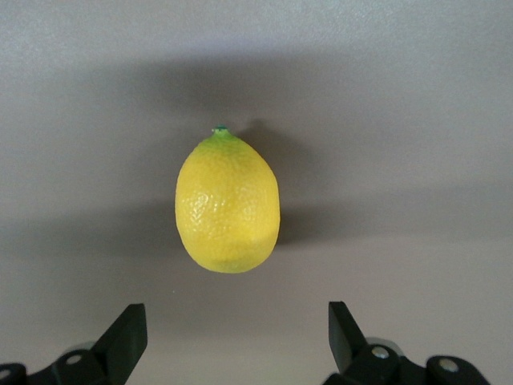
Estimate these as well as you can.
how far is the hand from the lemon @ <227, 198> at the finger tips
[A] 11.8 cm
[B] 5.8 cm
[B] 5.8 cm
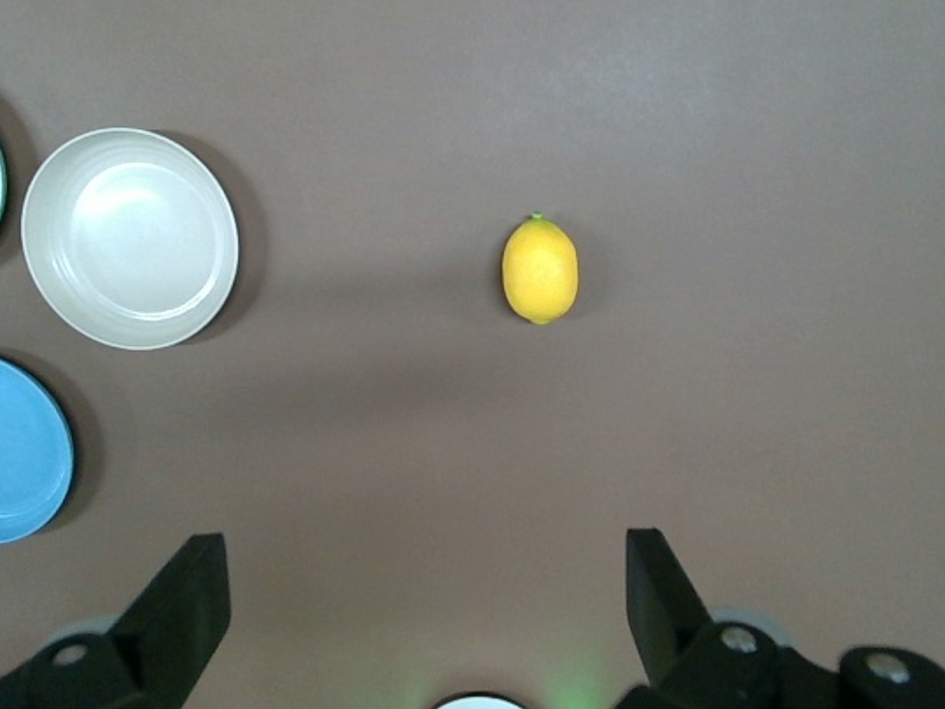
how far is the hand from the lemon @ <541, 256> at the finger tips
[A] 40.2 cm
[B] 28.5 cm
[A] 40.2 cm
